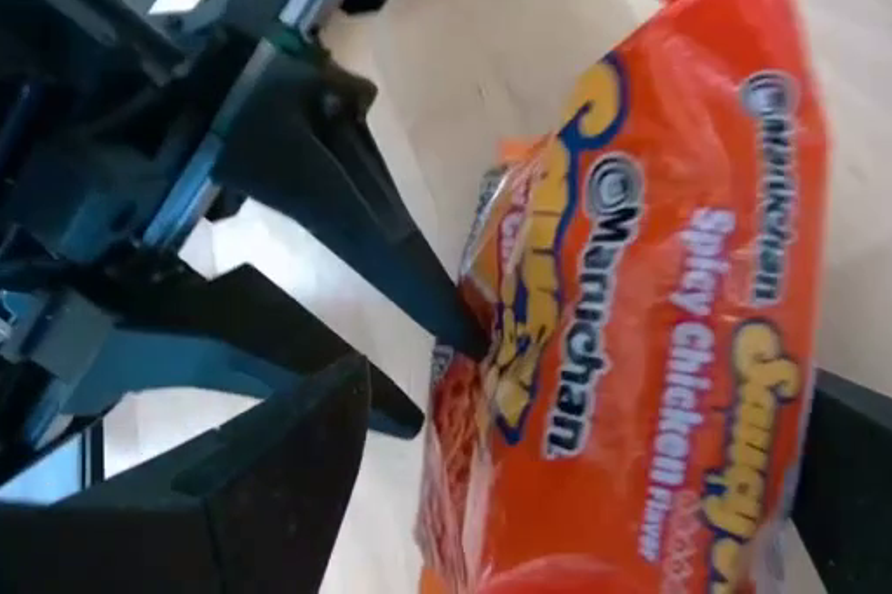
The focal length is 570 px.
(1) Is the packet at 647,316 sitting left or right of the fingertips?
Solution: right
